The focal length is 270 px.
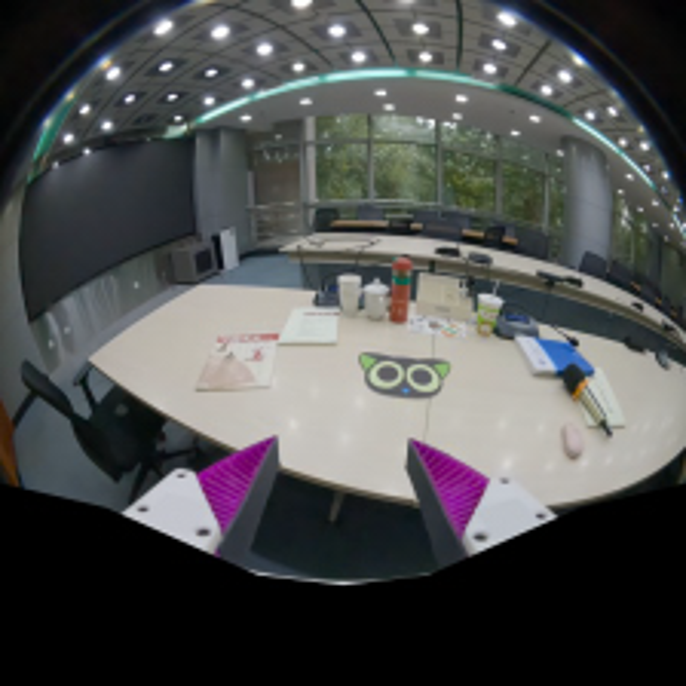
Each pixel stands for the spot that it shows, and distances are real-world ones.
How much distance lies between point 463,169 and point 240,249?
4866 millimetres

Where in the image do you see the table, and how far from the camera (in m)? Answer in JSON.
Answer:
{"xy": [185, 393], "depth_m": 0.608}

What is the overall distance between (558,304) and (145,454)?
9.795 feet

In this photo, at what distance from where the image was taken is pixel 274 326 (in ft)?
3.029

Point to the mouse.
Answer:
(571, 442)

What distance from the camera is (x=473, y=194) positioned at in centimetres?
434.4

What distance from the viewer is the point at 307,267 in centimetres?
248.1

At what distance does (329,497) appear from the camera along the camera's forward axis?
1.070 m

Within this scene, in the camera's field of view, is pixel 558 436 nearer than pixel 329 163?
Yes

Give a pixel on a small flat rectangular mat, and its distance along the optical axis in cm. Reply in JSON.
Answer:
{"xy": [402, 375], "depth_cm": 67.6}

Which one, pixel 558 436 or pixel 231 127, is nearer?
pixel 558 436

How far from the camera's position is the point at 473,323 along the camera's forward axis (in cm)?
93.1

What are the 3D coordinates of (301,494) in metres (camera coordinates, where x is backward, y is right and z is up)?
(-1.080, -0.192, -0.700)

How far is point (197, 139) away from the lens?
10.166 feet

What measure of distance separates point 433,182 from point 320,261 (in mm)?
3935

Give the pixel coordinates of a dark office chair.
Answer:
[68, 414]

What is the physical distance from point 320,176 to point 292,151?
2.702 feet

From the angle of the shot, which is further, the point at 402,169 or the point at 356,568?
the point at 402,169

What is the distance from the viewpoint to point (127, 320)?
2912 millimetres

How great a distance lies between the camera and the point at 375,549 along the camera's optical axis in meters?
0.832

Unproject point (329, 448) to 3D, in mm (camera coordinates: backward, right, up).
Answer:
(-486, -27, -204)
